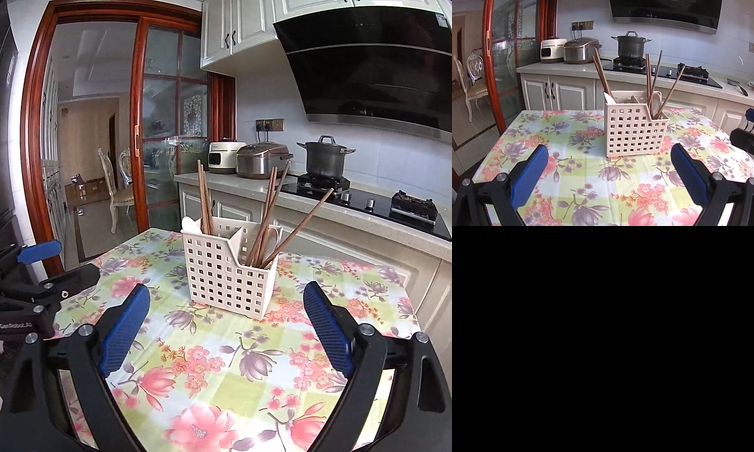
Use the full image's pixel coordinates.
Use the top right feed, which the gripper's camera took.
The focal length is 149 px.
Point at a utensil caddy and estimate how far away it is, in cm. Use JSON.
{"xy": [635, 127], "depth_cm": 32.2}
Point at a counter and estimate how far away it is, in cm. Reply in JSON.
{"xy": [561, 67], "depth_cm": 103.5}
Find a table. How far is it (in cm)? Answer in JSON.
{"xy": [566, 161], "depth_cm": 33.2}
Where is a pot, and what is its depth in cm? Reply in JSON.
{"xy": [630, 45], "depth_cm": 95.4}
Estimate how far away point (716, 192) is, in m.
0.051
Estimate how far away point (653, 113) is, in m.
0.379
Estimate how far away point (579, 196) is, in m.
0.246
